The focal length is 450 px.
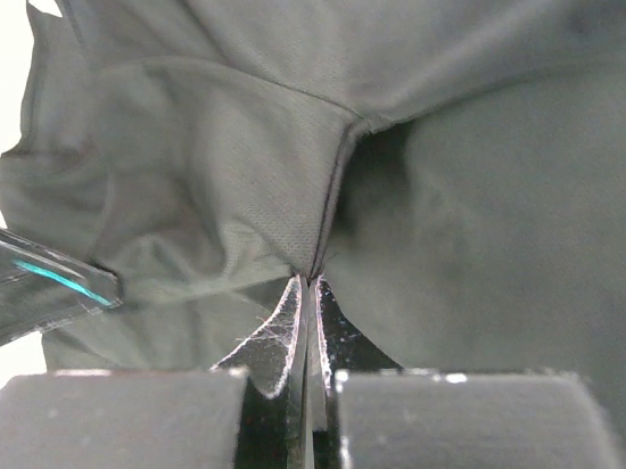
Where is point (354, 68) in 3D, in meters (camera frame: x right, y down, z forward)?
(0.017, -0.067, 0.179)

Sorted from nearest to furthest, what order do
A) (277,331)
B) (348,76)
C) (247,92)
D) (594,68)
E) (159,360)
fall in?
(277,331)
(594,68)
(348,76)
(247,92)
(159,360)

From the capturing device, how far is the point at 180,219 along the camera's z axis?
22.5 centimetres

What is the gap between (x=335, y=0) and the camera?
0.597ft

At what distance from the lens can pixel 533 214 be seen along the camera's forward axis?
0.525 ft

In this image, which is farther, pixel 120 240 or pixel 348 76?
pixel 120 240

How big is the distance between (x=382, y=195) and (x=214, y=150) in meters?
0.083

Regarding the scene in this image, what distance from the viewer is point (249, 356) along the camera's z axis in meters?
0.084

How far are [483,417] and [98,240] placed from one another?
0.829ft

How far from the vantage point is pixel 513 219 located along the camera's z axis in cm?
16.3

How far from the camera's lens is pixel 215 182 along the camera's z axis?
21.0cm

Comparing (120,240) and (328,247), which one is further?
(120,240)

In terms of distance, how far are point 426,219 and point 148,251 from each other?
136 millimetres

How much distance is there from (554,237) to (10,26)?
33.0 cm

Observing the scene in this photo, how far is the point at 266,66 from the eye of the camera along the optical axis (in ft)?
0.642

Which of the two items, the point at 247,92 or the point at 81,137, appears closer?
the point at 247,92

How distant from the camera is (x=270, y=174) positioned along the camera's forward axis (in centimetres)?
19.9

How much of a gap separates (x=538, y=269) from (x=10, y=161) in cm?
29.4

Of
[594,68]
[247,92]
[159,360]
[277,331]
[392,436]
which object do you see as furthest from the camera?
[159,360]

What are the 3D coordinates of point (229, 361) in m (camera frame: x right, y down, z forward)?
(-0.016, 0.024, 0.084)

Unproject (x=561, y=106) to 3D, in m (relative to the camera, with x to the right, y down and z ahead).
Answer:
(0.086, -0.044, 0.152)

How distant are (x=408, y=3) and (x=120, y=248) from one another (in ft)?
0.584

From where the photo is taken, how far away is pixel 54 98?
26.3cm
